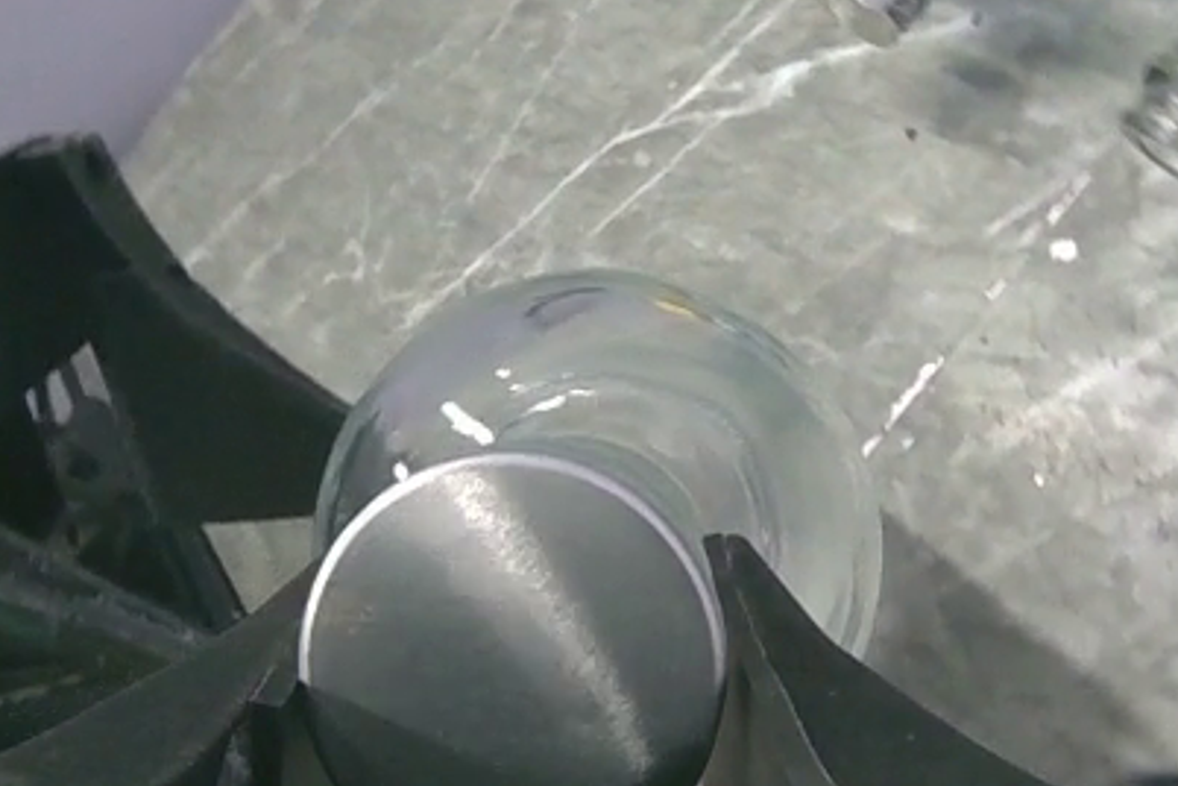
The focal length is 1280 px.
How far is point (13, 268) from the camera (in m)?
0.287
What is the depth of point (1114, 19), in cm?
33.6
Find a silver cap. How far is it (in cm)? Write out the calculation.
Pixel: (514, 634)
Endpoints: (300, 667), (725, 667)
Apparent size = 725 - 300 = 425 px
True size ≈ 3.6 cm
Distance = focal length * true size / apparent size = 1280 * 3.6 / 425 = 10.8 cm
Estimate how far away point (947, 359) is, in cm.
32.7
